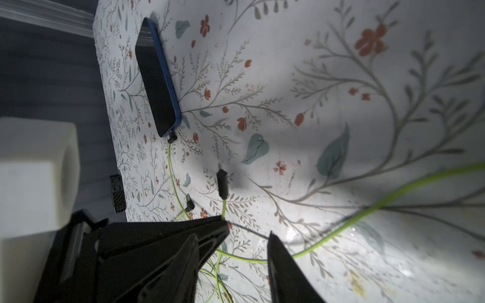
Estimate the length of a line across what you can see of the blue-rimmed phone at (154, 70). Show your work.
Physical span ≈ 14.9 cm
Opposite edges: (141, 26), (172, 131)
Span in the image = √((172 − 141)² + (131 − 26)²) = 109 px
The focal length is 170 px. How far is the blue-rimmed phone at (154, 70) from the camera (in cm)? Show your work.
Depth = focal length × physical span ÷ span in the image = 170 × 14.9 ÷ 109 = 23.2 cm
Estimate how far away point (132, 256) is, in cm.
9.8
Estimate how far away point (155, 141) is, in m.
0.29
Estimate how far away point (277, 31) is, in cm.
11.8
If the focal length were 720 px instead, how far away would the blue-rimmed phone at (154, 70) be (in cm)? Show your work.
Depth = focal length × physical span ÷ span in the image = 720 × 14.9 ÷ 109 = 98.4 cm
